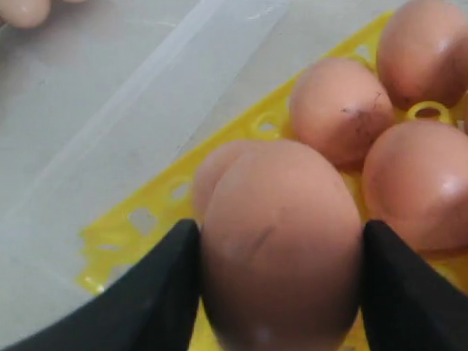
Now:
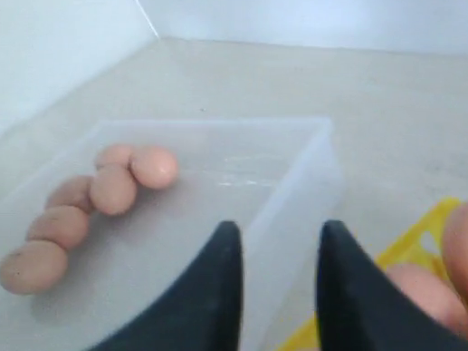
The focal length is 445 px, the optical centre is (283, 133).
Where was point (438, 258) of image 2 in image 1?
[371, 61]
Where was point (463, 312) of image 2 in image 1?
[387, 107]
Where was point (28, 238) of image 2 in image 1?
out of view
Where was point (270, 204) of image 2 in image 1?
[200, 8]
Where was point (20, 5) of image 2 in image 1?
out of view
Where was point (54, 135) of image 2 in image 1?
out of view
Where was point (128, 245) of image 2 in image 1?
[43, 61]
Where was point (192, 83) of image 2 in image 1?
out of view
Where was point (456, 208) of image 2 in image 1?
[398, 6]
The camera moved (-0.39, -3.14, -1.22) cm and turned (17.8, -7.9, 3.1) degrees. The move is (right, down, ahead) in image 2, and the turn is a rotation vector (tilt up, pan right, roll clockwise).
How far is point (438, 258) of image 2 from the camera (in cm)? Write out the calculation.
In image 1: (371, 61)
Lens distortion: small
Corrected for the turn = (371, 61) rotated by (-17.8, 7.9, -3.1) degrees = (437, 194)
Shift in y = 194 - 258 = -64 px
Pixels from centre = 194 - 133 = 61 px
Depth = (focal length * move down - pixels from centre * move ahead) / shift = (445 * (-3.14) - 61 * (-1.22)) / (-64) = (-1397.3 - (-74.42)) / (-64) = -1322.88 / (-64) = 20.7 cm
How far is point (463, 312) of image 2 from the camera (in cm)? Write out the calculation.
In image 1: (387, 107)
Lens distortion: small
Corrected for the turn = (387, 107) rotated by (-17.8, 7.9, -3.1) degrees = (461, 242)
Shift in y = 242 - 312 = -70 px
Pixels from centre = 242 - 133 = 109 px
Depth = (focal length * move down - pixels from centre * move ahead) / shift = (445 * (-3.14) - 109 * (-1.22)) / (-70) = (-1397.3 - (-132.98)) / (-70) = -1264.32 / (-70) = 18.1 cm
